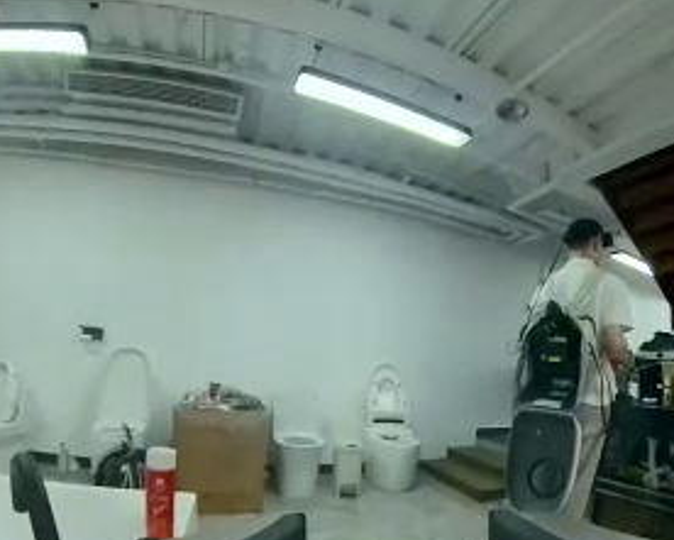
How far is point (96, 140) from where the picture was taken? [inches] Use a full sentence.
The camera is separated from point (96, 140) by 138.2 in.
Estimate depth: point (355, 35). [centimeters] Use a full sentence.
The camera sees point (355, 35) at a depth of 253.0 cm.
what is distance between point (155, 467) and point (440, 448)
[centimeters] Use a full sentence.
The distance of point (155, 467) from point (440, 448) is about 391.5 cm.
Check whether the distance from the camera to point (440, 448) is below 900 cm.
yes
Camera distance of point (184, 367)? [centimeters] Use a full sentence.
Along the camera's viewing axis, point (184, 367) is 357.9 cm out.
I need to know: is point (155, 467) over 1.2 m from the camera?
no
